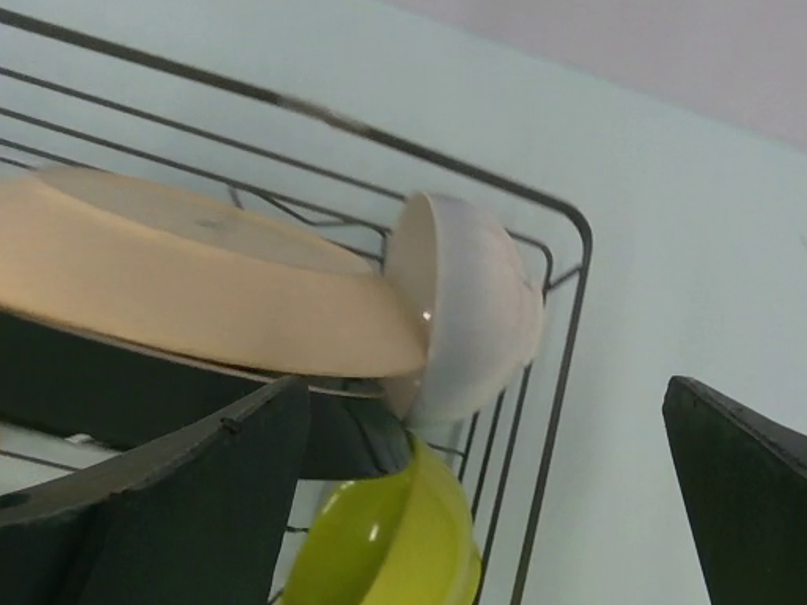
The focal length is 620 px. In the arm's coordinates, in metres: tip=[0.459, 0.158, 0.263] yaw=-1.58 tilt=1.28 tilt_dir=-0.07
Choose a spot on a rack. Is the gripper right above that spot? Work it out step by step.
Rack: at (60, 124)
Where the gripper would land: (425, 458)
Offset right in the picture ≈ -0.233 m
Offset up in the picture ≈ 0.216 m
Picture right, in the arm's axes = (cos(yaw), sin(yaw)) = (cos(-1.58), sin(-1.58)) = (-0.009, -1.000)
Picture up, in the arm's axes = (-sin(yaw), cos(yaw)) = (1.000, -0.009)
Move = offset right × picture right + offset up × picture up = -0.233 × (-0.009, -1.000) + 0.216 × (1.000, -0.009) = (0.218, 0.231) m
Goal = tip + move = (0.459, 0.158) + (0.218, 0.231) = (0.677, 0.389) m
Distance to move = √(0.218² + 0.231²) = 0.318 m
Lined up (within 0.02 m)? 0.318 ≥ 0.02, so no
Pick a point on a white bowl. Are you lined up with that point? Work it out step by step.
White bowl: at (455, 266)
Where the gripper would land: (425, 458)
Offset right in the picture ≈ 0.006 m
Offset up in the picture ≈ 0.078 m
Picture right, in the arm's axes = (cos(yaw), sin(yaw)) = (cos(-1.58), sin(-1.58)) = (-0.009, -1.000)
Picture up, in the arm's axes = (-sin(yaw), cos(yaw)) = (1.000, -0.009)
Move = offset right × picture right + offset up × picture up = 0.006 × (-0.009, -1.000) + 0.078 × (1.000, -0.009) = (0.078, -0.007) m
Goal = tip + move = (0.459, 0.158) + (0.078, -0.007) = (0.537, 0.151) m
Distance to move = √(0.078² + (-0.007)²) = 0.078 m
Lined up (within 0.02 m)? 0.078 ≥ 0.02, so no
